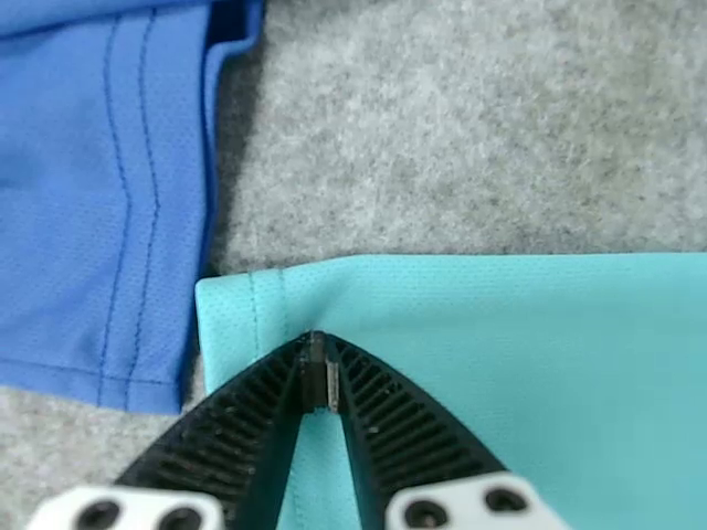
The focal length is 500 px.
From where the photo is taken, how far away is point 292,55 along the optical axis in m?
0.113

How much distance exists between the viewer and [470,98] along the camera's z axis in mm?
115

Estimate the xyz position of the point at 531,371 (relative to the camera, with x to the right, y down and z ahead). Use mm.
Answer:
(46, 27, 122)

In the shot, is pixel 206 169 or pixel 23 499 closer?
pixel 206 169

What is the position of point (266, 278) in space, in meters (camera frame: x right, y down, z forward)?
(-0.017, 0.004, 0.117)

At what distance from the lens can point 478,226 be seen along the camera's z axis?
120 millimetres

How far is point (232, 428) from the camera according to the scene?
89 millimetres

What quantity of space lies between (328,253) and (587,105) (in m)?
0.068

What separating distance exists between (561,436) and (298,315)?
7.1cm

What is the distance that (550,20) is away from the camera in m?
0.113

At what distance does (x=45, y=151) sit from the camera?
0.108 metres

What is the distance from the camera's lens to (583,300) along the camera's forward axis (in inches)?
4.71

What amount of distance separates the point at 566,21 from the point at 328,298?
82 mm

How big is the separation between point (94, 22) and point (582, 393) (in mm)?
136

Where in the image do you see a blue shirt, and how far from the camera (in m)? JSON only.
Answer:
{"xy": [99, 188], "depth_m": 0.111}

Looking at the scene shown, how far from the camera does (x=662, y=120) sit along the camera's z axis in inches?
4.60
